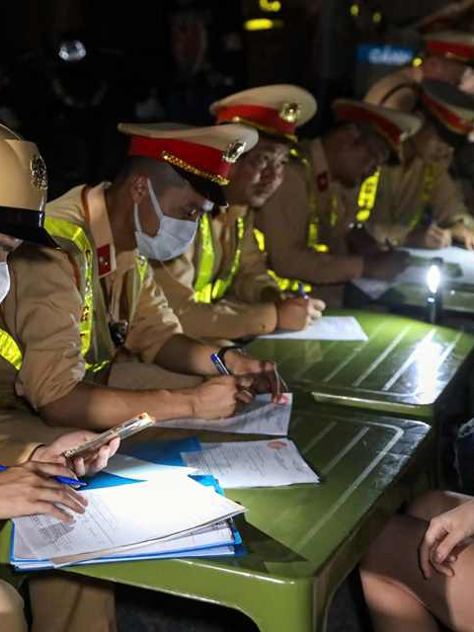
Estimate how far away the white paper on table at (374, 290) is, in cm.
339.1
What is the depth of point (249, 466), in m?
1.770
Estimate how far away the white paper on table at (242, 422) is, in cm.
201.8
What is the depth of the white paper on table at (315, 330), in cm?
274.8
